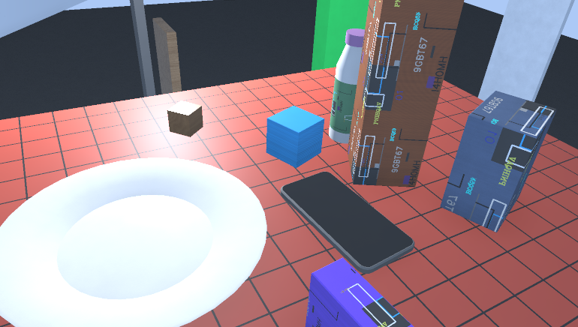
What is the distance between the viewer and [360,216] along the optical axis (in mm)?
448

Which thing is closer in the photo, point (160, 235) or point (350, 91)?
point (160, 235)

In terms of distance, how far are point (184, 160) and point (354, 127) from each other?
20.0 centimetres

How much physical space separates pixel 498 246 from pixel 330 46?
2383 millimetres

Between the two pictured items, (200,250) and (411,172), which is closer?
(200,250)

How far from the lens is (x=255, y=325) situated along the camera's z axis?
0.344 metres

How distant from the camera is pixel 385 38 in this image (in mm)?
412

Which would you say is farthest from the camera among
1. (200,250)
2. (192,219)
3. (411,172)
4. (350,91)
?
(350,91)

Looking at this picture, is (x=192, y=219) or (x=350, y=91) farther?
(x=350, y=91)

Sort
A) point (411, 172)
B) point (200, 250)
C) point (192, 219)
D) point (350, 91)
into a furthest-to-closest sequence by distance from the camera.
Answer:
point (350, 91), point (411, 172), point (192, 219), point (200, 250)

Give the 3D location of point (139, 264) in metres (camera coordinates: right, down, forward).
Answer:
(-0.131, 0.088, 0.387)

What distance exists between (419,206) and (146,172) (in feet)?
0.991

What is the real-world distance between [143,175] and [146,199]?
0.034m

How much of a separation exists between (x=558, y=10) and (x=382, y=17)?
2396 millimetres

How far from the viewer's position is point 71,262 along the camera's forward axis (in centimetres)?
38.5

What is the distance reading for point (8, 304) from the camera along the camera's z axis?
0.332 metres

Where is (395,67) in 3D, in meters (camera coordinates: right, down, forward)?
(0.104, -0.094, 0.428)

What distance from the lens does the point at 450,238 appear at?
1.438ft

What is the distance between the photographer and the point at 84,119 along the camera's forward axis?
0.602 meters

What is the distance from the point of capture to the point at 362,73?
483mm

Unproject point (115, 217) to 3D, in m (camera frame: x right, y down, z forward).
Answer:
(-0.171, 0.053, 0.435)

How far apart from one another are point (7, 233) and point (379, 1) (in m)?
0.395

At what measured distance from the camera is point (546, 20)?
7.706 feet
